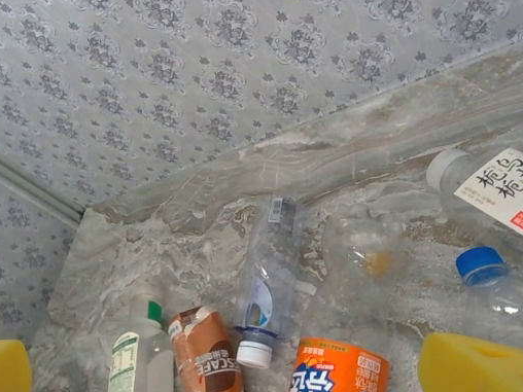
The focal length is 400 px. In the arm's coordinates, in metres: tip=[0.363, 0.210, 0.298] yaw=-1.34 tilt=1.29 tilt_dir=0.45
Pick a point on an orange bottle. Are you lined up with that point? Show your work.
Orange bottle: at (339, 383)
Spot straight below the gripper: below the picture
Offset right in the picture ≈ -0.054 m
Offset up in the picture ≈ 0.066 m
Picture right, in the arm's axes = (cos(yaw), sin(yaw)) = (cos(-1.34), sin(-1.34)) = (0.229, -0.973)
Picture up, in the arm's axes = (-sin(yaw), cos(yaw)) = (0.973, 0.229)
Move = offset right × picture right + offset up × picture up = -0.054 × (0.229, -0.973) + 0.066 × (0.973, 0.229) = (0.052, 0.068) m
Target = tip + move = (0.363, 0.210) + (0.052, 0.068) = (0.415, 0.278) m
Length of the move = √(0.052² + 0.068²) = 0.086 m
Lined up (within 0.02 m)? 0.086 ≥ 0.02, so no
